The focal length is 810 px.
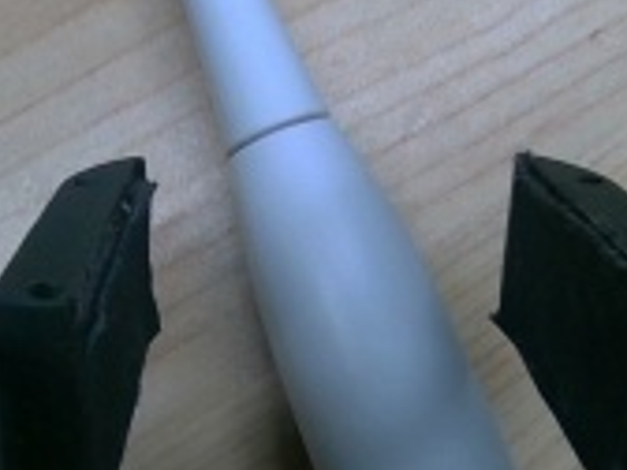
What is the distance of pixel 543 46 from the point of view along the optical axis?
133mm

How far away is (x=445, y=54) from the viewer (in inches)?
5.16

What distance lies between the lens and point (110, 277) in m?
0.078

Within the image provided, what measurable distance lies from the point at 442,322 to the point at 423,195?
2.7cm

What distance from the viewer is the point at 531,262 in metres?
0.094

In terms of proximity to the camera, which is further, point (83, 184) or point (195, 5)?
point (195, 5)

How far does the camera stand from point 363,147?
12.8 centimetres

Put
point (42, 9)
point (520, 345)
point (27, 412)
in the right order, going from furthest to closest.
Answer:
point (42, 9) → point (520, 345) → point (27, 412)

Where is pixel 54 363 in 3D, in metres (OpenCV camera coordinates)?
(-0.022, 0.011, 0.069)

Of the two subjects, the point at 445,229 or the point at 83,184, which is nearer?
the point at 83,184

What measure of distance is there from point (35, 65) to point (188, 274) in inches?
1.62

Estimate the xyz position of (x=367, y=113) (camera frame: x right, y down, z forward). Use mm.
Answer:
(8, -19, 128)

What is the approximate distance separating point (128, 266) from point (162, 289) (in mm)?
37

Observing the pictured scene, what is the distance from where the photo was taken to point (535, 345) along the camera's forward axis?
0.095 meters

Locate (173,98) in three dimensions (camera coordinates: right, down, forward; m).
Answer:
(-0.022, -0.022, 0.125)

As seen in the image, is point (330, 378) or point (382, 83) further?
point (382, 83)

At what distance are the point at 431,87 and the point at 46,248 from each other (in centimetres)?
7.4

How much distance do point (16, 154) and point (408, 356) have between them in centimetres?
6.6

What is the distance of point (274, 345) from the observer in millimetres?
110

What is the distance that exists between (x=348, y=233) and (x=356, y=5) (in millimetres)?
45

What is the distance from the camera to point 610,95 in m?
0.133

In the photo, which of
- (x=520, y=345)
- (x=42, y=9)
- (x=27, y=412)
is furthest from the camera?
(x=42, y=9)

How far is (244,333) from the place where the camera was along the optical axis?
0.122 metres
